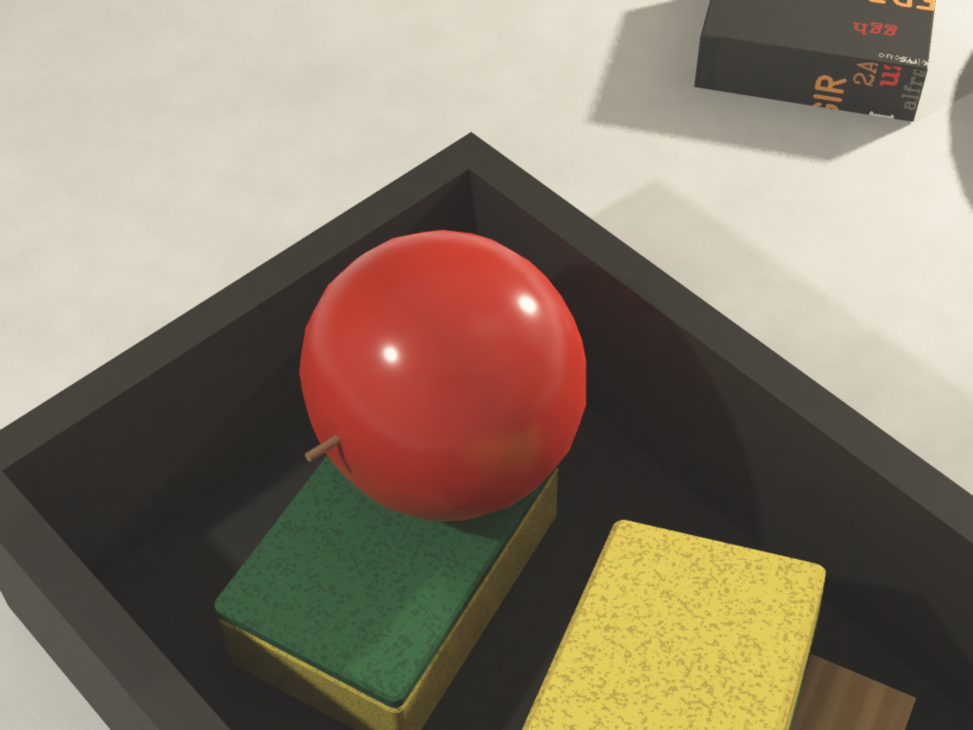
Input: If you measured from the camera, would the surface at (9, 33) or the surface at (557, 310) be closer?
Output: The surface at (557, 310)
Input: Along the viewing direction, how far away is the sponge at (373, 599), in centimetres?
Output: About 42.6 cm
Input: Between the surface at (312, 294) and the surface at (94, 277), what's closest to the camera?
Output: The surface at (312, 294)
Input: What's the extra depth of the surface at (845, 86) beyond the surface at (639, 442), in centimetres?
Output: About 10.3 cm
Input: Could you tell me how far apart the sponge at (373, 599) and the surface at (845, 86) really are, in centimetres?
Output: About 30.7 cm
